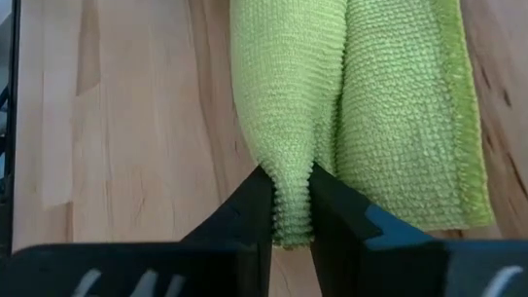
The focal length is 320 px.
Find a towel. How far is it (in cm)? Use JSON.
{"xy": [355, 91], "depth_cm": 10.1}
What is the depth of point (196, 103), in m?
0.132
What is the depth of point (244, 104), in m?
0.109
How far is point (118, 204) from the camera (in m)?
0.149
